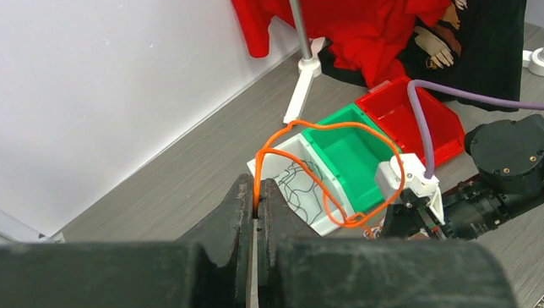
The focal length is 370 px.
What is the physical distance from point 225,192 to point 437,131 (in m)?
0.437

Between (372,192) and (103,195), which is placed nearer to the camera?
(372,192)

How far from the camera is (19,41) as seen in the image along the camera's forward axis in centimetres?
57.9

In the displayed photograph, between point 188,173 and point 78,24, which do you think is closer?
point 78,24

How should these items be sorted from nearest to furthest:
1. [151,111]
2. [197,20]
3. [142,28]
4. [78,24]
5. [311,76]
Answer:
[78,24], [142,28], [197,20], [151,111], [311,76]

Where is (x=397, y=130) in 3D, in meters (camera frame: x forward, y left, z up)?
(0.751, -0.255, 0.048)

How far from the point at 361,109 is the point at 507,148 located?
1.322 feet

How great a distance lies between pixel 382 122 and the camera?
0.777 m

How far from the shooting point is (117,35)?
676mm

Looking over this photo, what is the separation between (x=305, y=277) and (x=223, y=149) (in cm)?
81.2

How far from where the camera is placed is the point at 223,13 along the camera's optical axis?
792mm

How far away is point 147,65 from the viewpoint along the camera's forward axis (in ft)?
2.452

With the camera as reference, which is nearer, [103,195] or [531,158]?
[531,158]

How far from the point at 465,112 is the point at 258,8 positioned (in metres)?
0.489

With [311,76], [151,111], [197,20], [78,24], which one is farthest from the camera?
[311,76]

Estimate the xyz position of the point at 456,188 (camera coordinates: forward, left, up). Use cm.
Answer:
(41.0, -20.3, -3.7)

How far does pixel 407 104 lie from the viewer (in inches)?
30.64

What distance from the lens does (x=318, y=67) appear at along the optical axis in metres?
0.882

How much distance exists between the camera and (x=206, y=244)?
7.9cm

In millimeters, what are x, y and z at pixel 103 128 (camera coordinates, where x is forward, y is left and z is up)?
(761, 359, 55)

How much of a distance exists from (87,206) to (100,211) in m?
0.049

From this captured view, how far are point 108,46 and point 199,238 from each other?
0.699 meters

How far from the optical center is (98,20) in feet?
2.100
